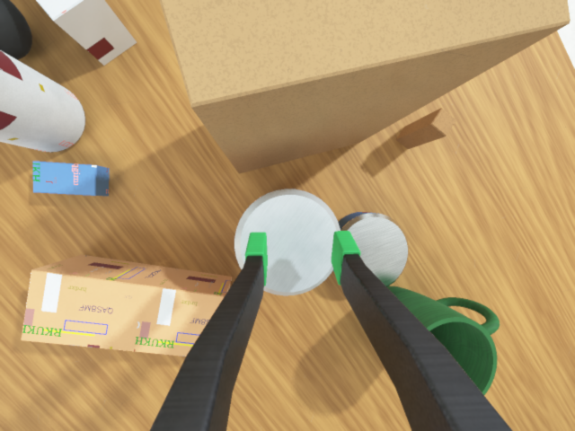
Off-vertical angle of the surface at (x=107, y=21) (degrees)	0
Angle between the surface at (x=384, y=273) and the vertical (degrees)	90
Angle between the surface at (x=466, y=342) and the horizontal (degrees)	89
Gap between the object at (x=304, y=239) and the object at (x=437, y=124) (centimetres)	13.6
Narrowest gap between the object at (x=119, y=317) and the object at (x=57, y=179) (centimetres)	6.2
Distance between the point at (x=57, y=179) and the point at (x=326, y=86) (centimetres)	26.3
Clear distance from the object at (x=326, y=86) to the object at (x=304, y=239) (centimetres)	3.0
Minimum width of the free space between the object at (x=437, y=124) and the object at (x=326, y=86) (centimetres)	4.5
